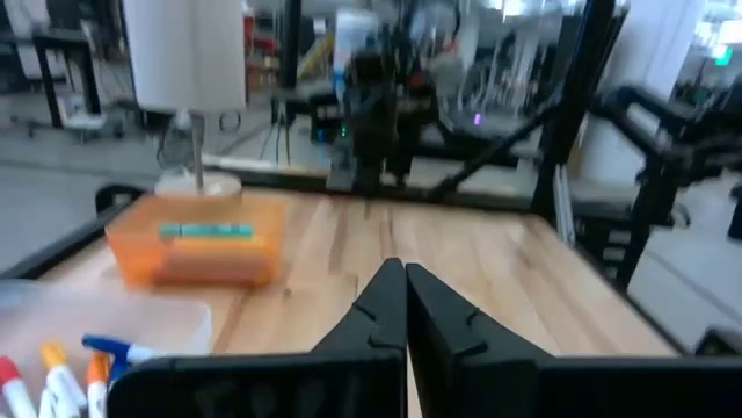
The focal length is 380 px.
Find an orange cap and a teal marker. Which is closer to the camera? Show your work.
Orange cap: pixel (99, 366), depth ≈ 30.5 cm
Teal marker: pixel (212, 230), depth ≈ 49.9 cm
Compare the depths: 30.5 < 49.9
Closer: orange cap
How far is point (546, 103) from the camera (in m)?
0.688
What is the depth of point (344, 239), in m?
0.582
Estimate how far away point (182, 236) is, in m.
0.489
